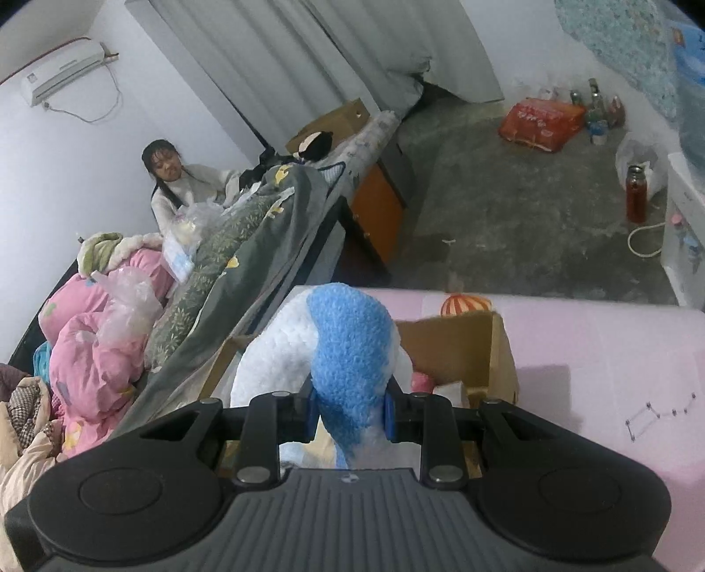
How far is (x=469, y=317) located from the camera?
218 millimetres

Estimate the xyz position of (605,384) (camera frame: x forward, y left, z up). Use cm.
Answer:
(21.9, -22.2, -7.3)

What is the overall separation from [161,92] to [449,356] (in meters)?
3.052

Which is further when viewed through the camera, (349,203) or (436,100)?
(436,100)

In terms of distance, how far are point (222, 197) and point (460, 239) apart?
1121mm

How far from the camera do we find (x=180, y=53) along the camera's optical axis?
6.261ft

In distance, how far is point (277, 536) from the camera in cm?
4.1

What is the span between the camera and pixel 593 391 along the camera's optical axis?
0.731ft

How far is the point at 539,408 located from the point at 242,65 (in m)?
3.030

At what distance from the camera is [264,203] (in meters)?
0.749

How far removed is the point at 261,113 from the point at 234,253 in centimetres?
252.3

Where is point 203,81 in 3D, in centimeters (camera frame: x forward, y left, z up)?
(214.4, 126.0, 186.6)

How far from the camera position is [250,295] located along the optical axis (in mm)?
586

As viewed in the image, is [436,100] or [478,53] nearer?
[478,53]

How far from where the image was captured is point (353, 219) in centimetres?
107.1

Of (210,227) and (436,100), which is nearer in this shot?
(210,227)

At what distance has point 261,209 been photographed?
0.735 meters

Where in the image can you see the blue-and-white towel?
[348,365]
